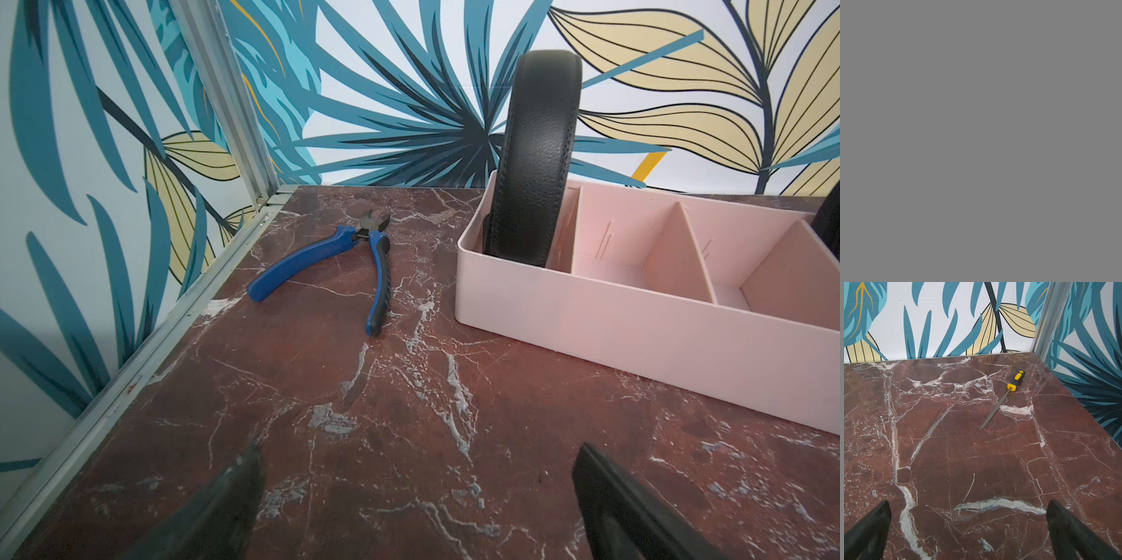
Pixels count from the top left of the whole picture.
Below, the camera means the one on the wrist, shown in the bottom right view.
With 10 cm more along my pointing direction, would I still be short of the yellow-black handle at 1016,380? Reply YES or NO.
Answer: YES
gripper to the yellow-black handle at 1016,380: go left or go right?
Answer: Right
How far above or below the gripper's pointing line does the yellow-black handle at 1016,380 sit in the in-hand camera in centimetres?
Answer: 1.2 cm up
